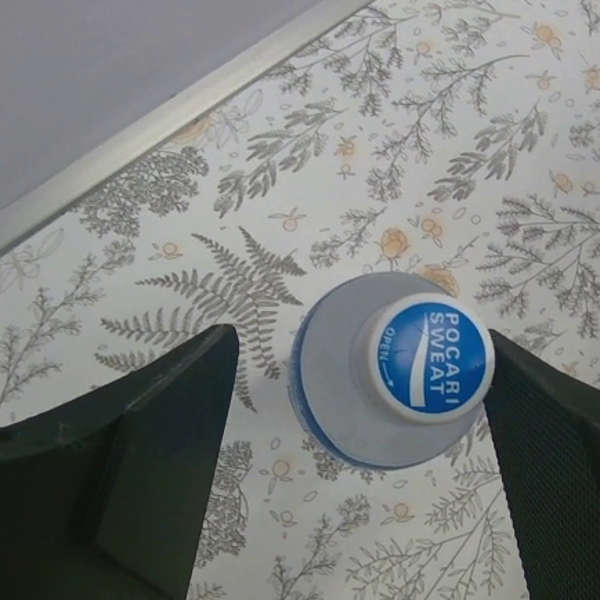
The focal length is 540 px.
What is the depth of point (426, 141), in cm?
36.1
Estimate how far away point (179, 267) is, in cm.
32.2
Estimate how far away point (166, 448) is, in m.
0.10
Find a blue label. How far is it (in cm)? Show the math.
Position in the image: (432, 350)
Opposite edges: (431, 303), (431, 412)
Size in pixels = 412 - 303 = 109 px
True size ≈ 2.3 cm
Depth = focal length · true size / size in pixels = 540 · 2.3 / 109 = 11.4 cm
